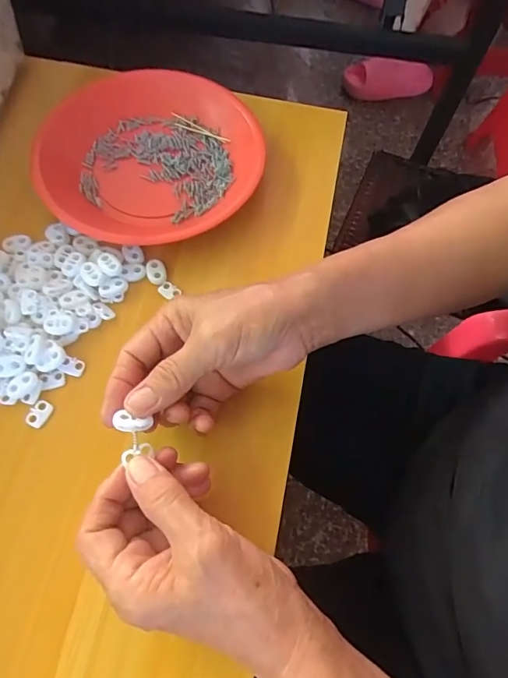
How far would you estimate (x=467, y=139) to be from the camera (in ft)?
3.796

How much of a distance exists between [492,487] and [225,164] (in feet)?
1.084

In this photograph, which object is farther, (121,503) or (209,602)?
(121,503)

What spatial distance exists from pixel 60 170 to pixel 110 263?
4.17 inches

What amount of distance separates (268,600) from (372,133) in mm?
1193

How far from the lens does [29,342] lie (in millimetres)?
323

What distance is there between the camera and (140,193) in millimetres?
399

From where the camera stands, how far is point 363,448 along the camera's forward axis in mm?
412

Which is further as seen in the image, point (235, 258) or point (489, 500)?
point (235, 258)

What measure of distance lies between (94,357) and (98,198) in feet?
0.473

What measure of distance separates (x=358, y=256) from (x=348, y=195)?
2.882ft

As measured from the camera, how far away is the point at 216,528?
22.6cm

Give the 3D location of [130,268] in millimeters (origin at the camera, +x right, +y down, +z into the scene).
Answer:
(-100, -57, 364)

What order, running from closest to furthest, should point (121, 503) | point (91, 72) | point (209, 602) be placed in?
point (209, 602), point (121, 503), point (91, 72)

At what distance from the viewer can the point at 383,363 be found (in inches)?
17.73

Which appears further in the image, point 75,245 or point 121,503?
point 75,245

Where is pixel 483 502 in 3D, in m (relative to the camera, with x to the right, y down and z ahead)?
(0.143, 0.102, 0.281)

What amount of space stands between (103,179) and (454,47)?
498 mm

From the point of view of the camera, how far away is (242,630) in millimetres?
214

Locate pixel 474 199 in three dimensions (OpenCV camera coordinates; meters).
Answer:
(0.160, -0.102, 0.326)

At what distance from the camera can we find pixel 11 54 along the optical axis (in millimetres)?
427

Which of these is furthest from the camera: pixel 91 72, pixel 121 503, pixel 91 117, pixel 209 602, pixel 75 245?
pixel 91 72

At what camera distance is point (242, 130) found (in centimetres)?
41.1
